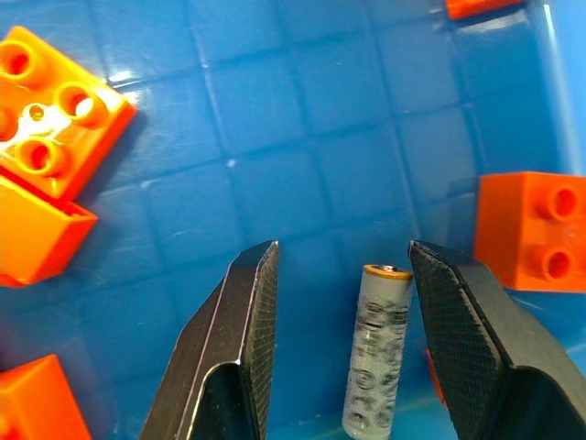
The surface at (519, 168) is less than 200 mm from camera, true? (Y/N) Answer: Y
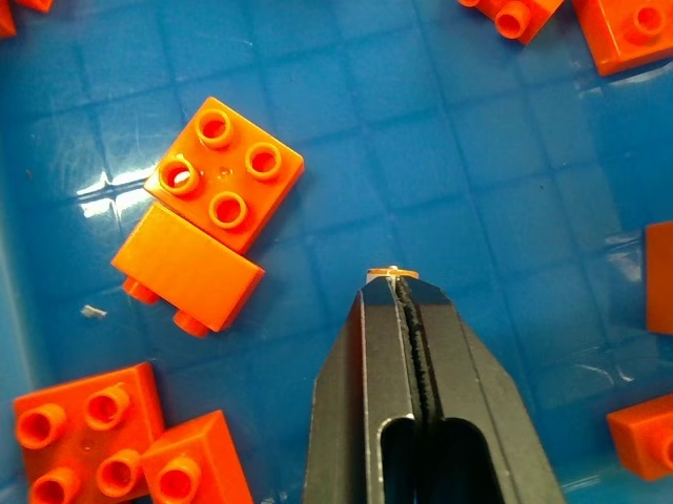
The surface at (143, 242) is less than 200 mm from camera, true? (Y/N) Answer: Y
